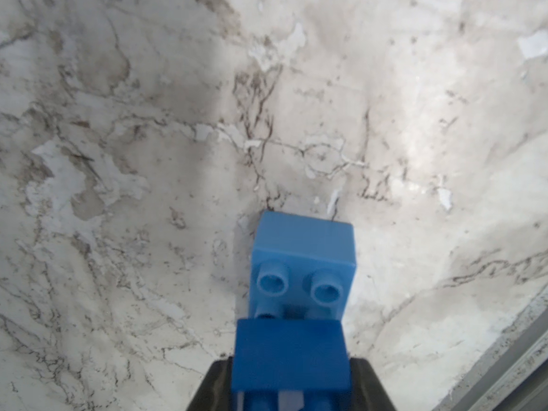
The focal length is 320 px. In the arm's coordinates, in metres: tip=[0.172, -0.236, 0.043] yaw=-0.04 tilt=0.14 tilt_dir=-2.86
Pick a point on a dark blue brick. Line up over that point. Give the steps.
Dark blue brick: at (292, 345)
Spot straight below the gripper: (283, 372)
Gap right in the image ≈ 0.002 m
Gap up in the image ≈ 0.015 m
Image right, in the arm's axes = (cos(yaw), sin(yaw)) = (cos(-0.04), sin(-0.04)) = (0.999, -0.040)
Image up, in the arm's axes = (-sin(yaw), cos(yaw)) = (0.040, 0.999)
Move = gap right × image right + gap up × image up = 0.002 × (0.999, -0.040) + 0.015 × (0.040, 0.999) = (0.003, 0.015) m
New position = tip + move = (0.172, -0.236) + (0.003, 0.015) = (0.175, -0.221) m
Distance to move = √(0.003² + 0.015²) = 0.015 m
Lined up before moving (within 0.02 m)? 0.015 < 0.02, so yes
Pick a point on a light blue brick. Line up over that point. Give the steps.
Light blue brick: at (304, 258)
Spot straight below the gripper: (283, 372)
Gap right in the image ≈ 0.004 m
Gap up in the image ≈ 0.029 m
Image right, in the arm's axes = (cos(yaw), sin(yaw)) = (cos(-0.04), sin(-0.04)) = (0.999, -0.040)
Image up, in the arm's axes = (-sin(yaw), cos(yaw)) = (0.040, 0.999)
Move = gap right × image right + gap up × image up = 0.004 × (0.999, -0.040) + 0.029 × (0.040, 0.999) = (0.005, 0.029) m
New position = tip + move = (0.172, -0.236) + (0.005, 0.029) = (0.177, -0.207) m
Distance to move = √(0.005² + 0.029²) = 0.029 m
Lined up before moving (within 0.02 m)? 0.029 ≥ 0.02, so no
